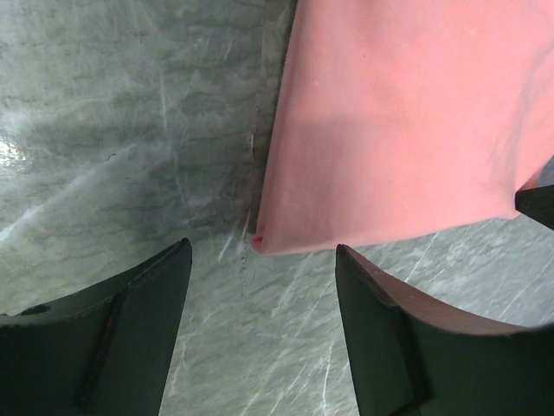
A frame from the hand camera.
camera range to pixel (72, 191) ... 12.5 centimeters
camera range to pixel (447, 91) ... 16.7 centimeters
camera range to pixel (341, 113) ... 14.6 centimeters
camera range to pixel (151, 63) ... 11.6 centimeters
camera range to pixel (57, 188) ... 12.3 centimeters
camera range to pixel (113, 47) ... 10.9 centimeters
